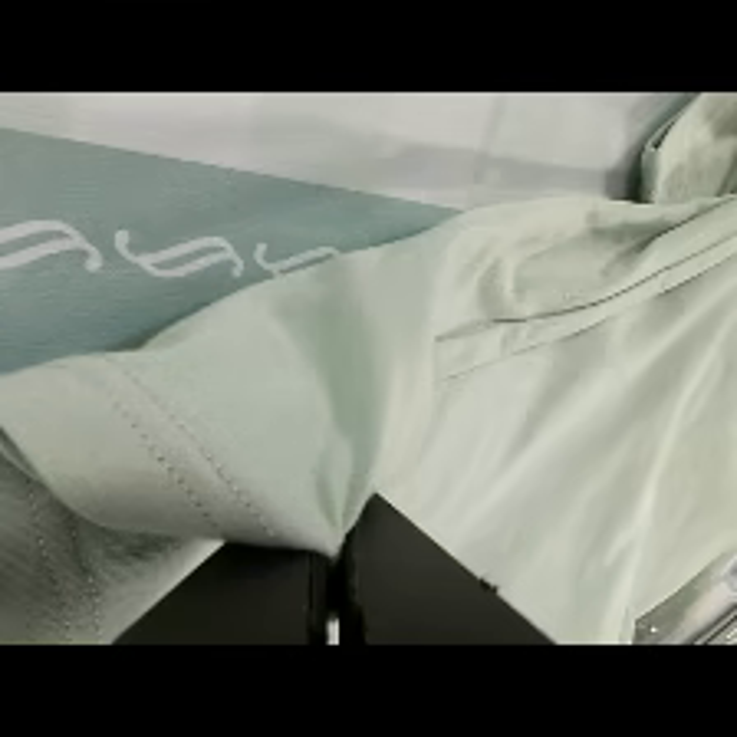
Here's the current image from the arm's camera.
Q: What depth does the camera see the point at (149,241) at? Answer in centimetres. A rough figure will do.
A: Looks like 16 cm.
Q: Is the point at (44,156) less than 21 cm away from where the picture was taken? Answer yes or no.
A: Yes.
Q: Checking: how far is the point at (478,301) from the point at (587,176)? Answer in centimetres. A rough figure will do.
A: Somewhere around 7 cm.
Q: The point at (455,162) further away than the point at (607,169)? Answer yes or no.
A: No.
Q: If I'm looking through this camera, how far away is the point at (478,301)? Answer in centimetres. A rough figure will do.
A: Around 24 cm.
